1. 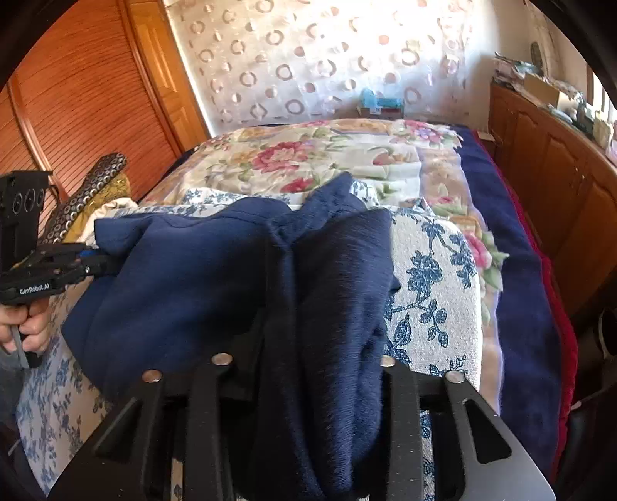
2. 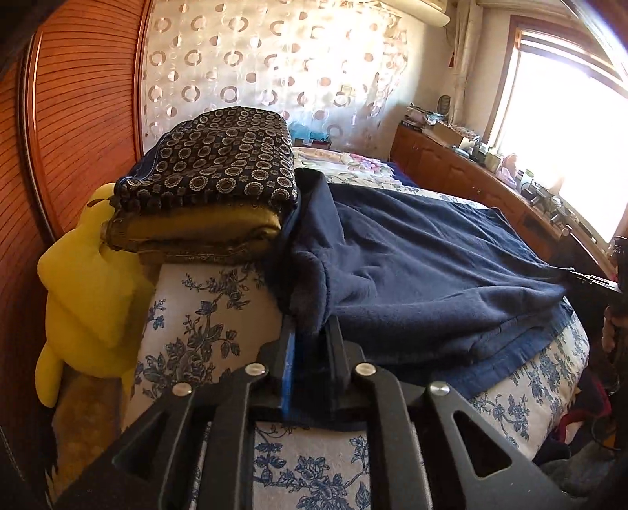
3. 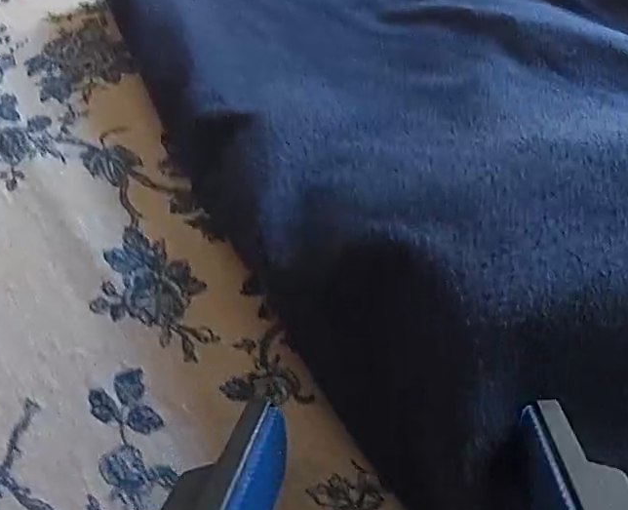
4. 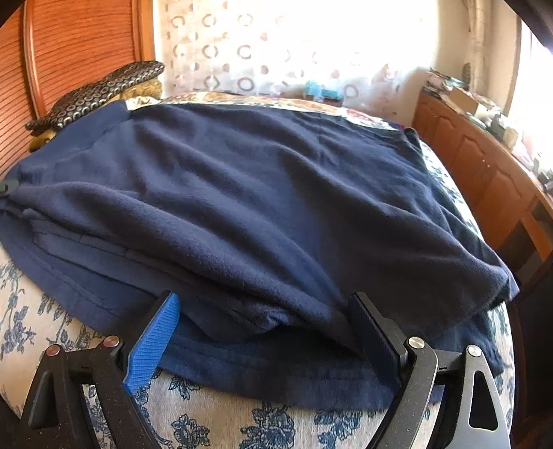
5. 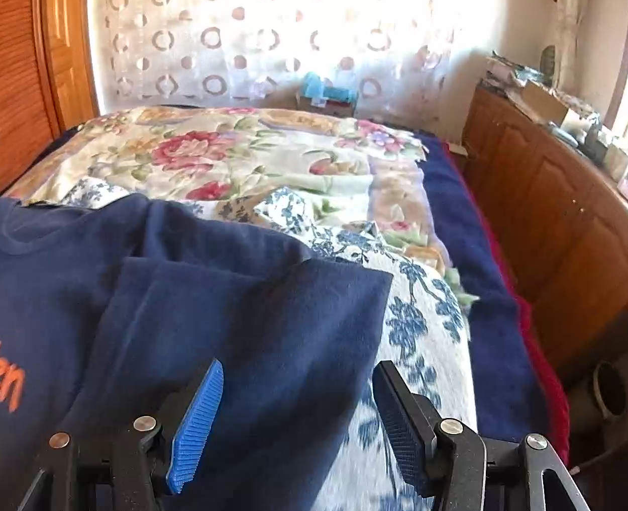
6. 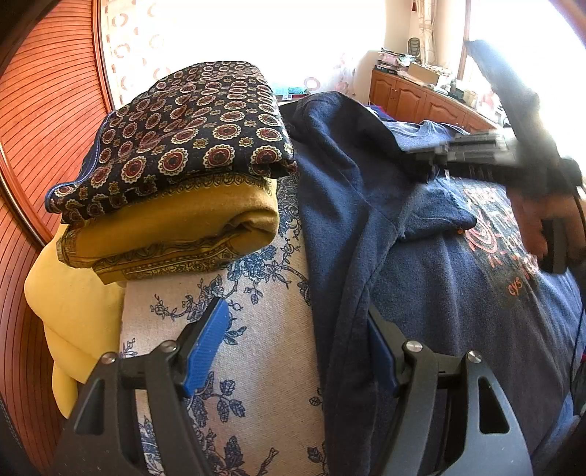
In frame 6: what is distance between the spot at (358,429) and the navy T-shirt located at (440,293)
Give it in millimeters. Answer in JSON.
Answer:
{"value_mm": 101}
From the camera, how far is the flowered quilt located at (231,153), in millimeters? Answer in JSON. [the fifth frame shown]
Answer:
{"value_mm": 864}
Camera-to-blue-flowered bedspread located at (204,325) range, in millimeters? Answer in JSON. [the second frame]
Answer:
{"value_mm": 156}
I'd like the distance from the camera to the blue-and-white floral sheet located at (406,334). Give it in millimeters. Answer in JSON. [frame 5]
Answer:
{"value_mm": 156}
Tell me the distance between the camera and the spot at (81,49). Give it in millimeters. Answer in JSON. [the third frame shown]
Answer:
{"value_mm": 245}
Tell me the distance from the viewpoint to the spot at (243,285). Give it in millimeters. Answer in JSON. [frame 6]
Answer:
{"value_mm": 131}
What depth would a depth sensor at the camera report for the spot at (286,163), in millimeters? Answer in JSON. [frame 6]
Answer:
{"value_mm": 114}
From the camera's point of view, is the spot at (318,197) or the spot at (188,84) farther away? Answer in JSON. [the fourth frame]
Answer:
{"value": "spot at (188,84)"}
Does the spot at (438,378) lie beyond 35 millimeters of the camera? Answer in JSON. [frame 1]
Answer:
{"value": true}
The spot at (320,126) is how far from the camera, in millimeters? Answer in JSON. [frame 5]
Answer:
{"value_mm": 1039}
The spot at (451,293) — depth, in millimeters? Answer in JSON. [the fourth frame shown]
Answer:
{"value_mm": 97}
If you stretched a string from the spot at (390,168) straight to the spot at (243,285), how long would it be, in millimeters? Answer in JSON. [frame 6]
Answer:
{"value_mm": 165}
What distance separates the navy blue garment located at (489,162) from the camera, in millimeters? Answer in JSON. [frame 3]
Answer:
{"value_mm": 155}
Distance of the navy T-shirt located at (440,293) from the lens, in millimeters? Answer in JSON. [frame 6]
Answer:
{"value_mm": 126}
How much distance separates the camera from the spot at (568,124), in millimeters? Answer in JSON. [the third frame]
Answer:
{"value_mm": 173}
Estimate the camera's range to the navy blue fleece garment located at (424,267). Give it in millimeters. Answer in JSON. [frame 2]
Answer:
{"value_mm": 236}
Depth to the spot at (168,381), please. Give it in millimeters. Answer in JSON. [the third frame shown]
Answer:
{"value_mm": 141}
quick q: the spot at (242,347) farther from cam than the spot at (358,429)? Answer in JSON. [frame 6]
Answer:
{"value": true}
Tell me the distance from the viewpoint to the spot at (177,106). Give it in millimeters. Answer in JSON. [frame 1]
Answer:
{"value_mm": 1539}
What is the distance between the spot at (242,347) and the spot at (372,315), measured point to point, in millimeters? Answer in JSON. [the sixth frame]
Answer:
{"value_mm": 68}
